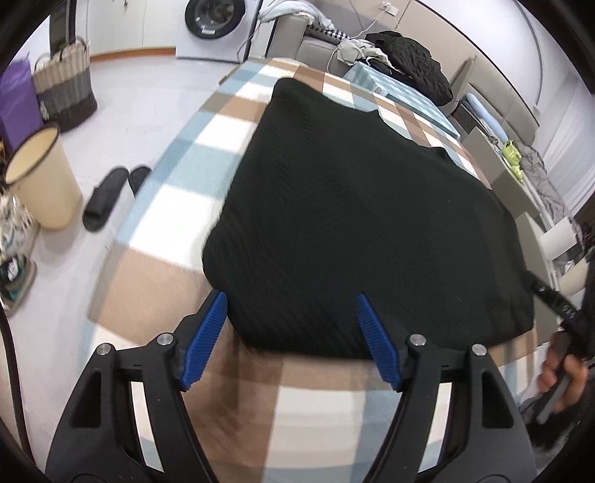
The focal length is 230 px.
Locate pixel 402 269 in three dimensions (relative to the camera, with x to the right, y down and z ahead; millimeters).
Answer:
(115, 36, 216)

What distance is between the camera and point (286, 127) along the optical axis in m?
0.279

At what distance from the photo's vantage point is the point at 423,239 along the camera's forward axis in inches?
9.81

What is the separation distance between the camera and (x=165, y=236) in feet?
0.589

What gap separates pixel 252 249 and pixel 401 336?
0.132 metres

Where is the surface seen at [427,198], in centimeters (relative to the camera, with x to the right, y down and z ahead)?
(20.3, -5.3, 29.7)

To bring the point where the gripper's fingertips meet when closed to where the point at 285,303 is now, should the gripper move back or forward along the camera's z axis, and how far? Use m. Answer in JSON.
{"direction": "forward", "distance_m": 0.037}

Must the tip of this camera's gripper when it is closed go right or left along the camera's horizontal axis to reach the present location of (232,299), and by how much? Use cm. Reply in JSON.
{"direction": "left", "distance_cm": 4.2}

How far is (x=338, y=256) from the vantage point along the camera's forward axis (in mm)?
202

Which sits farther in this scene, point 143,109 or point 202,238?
point 143,109

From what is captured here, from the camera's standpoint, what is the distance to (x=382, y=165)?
301mm

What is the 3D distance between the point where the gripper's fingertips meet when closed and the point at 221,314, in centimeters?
4.1

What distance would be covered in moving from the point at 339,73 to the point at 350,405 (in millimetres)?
1939

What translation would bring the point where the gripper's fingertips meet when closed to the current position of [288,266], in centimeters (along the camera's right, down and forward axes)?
(-0.2, -0.9, 5.3)

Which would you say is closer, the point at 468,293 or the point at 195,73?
the point at 468,293

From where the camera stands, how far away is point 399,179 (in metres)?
0.296

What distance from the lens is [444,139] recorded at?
570 millimetres

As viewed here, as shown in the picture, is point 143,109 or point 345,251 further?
point 143,109

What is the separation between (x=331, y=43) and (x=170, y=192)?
76.19 inches

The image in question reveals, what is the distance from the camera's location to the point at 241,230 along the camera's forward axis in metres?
0.186

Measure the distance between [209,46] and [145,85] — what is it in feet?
2.284

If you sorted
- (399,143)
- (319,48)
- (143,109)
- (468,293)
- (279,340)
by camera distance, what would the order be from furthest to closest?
(319,48), (143,109), (399,143), (468,293), (279,340)

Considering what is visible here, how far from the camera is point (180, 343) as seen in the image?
0.233ft

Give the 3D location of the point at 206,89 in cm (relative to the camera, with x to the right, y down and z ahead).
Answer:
(-57.6, -98.3, 126.3)

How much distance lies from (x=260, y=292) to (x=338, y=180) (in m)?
0.151

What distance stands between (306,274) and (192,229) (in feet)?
0.350

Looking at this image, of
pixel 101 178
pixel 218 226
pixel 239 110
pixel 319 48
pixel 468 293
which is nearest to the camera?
pixel 218 226
